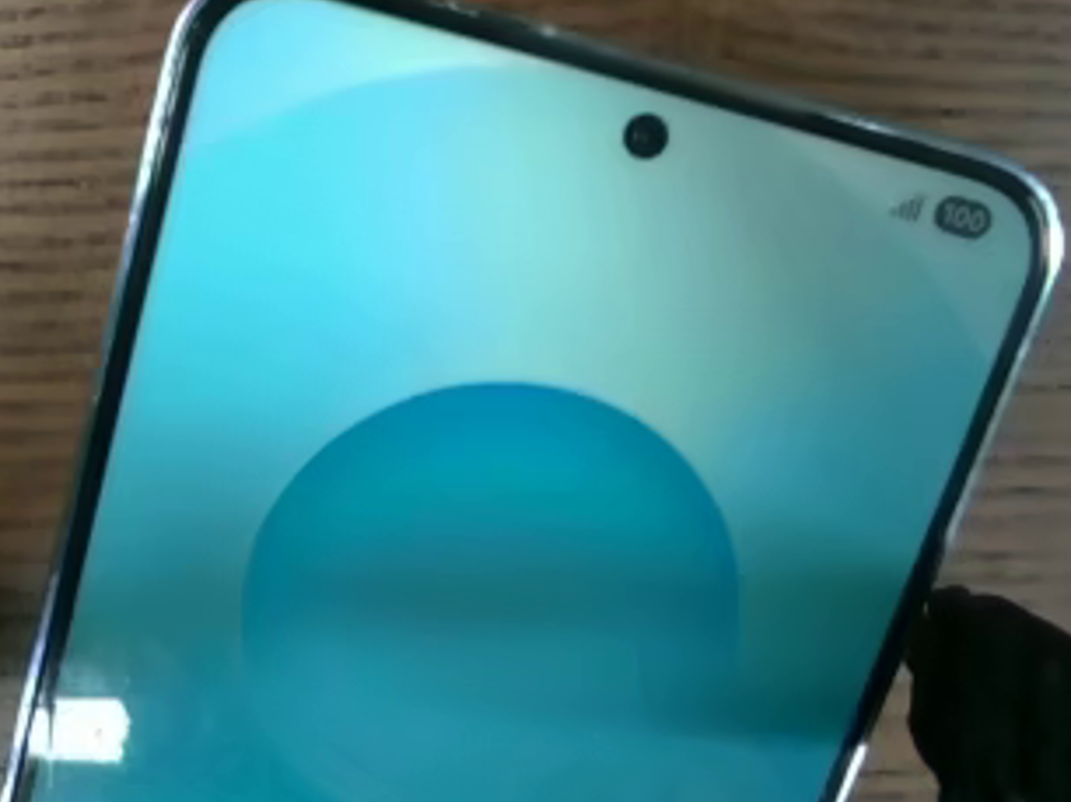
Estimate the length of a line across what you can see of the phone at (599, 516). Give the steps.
Physical size ≈ 7.4 cm
Edges: (96, 405), (926, 588)
Size in pixels = √((926 − 96)² + (588 − 405)²) = 850 px
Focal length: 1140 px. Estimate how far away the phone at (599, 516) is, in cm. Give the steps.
Distance from the camera = focal length × physical size ÷ size in pixels = 1140 × 7.4 ÷ 850 = 9.9 cm
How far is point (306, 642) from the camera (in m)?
0.10
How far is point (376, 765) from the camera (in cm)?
10.0
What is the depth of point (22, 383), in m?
0.10
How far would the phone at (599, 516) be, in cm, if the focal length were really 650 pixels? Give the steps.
Distance from the camera = focal length × physical size ÷ size in pixels = 650 × 7.4 ÷ 850 = 5.7 cm
